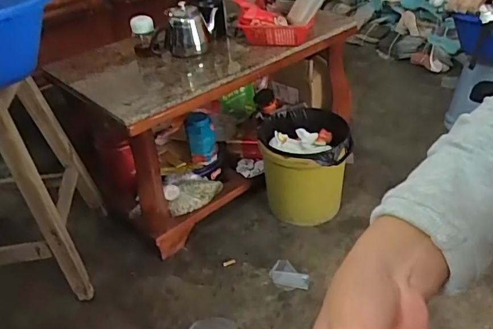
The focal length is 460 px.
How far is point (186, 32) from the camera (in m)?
1.34
